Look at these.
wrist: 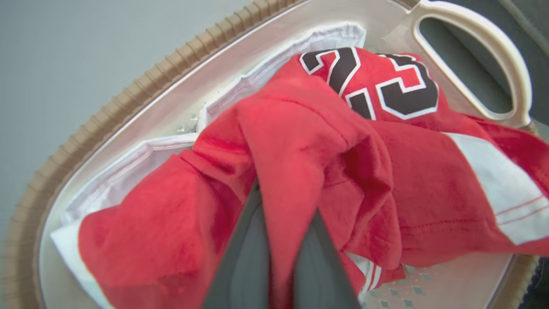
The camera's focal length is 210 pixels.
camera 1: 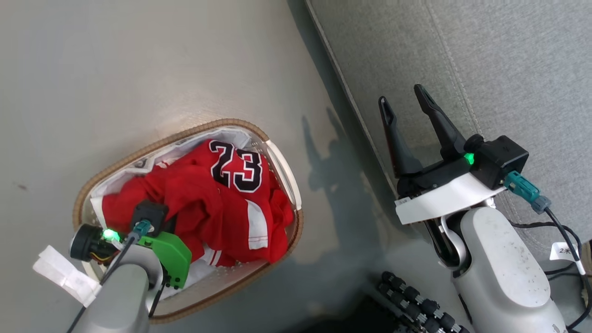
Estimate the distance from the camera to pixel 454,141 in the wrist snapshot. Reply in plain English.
From where the picture was taken, pixel 454,141 in the wrist snapshot is about 12.2 centimeters away.
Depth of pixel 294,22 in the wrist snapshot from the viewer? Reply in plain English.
Pixel 294,22 in the wrist snapshot is at a depth of 14.9 centimeters.
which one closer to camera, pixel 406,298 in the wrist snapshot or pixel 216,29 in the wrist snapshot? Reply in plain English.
Measured from the camera, the closer of pixel 406,298 in the wrist snapshot and pixel 216,29 in the wrist snapshot is pixel 216,29 in the wrist snapshot.
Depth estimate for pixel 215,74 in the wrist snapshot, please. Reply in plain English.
From the lens, pixel 215,74 in the wrist snapshot is about 13.4 centimeters away.
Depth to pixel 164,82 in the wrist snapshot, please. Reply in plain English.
The scene depth at pixel 164,82 in the wrist snapshot is 11.1 centimeters.
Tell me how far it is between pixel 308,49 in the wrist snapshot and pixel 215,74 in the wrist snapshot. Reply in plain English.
The distance of pixel 308,49 in the wrist snapshot from pixel 215,74 in the wrist snapshot is about 8.5 centimeters.
